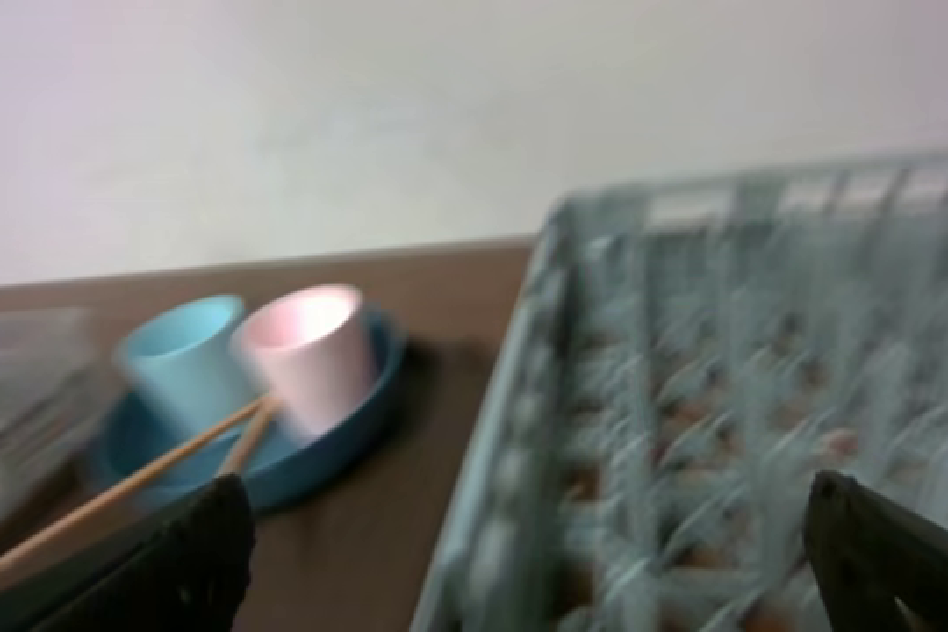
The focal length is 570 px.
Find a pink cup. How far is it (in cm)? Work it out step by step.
Position in the image: (320, 359)
Endpoints: (268, 386), (364, 323)
Size in pixels = sqrt((364 - 268)^2 + (386 - 323)^2) = 115 px
Real size ≈ 6.8 cm
Distance = focal length * real size / size in pixels = 570 * 6.8 / 115 = 33.7 cm
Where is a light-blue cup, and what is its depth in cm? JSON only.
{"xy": [176, 362], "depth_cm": 35.1}
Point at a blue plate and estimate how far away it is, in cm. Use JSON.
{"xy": [288, 467], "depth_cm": 31.3}
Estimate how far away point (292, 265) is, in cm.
68.6
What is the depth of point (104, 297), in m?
0.702
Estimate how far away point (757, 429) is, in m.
0.312
